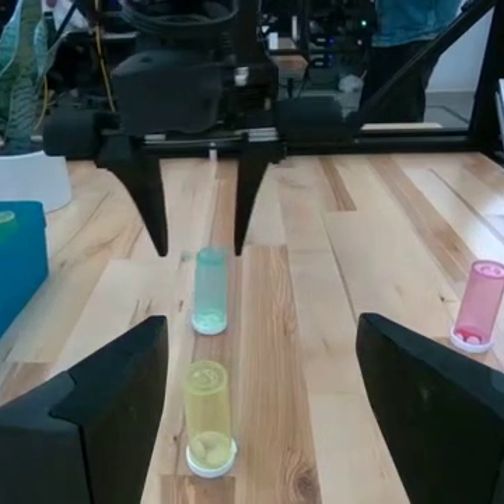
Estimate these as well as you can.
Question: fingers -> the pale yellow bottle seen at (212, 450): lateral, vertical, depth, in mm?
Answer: Left: 18 millimeters; down: 121 millimeters; forward: 92 millimeters.

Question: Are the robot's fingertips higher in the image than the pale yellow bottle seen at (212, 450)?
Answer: Yes.

